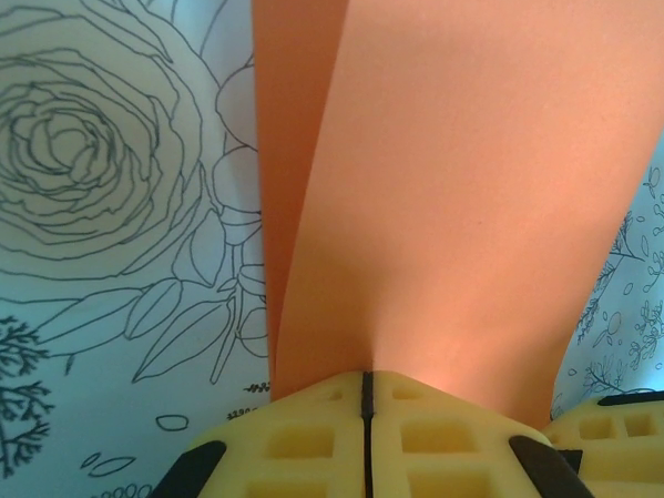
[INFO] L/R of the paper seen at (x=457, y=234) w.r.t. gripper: right
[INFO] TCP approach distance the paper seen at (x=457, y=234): 2.0 cm
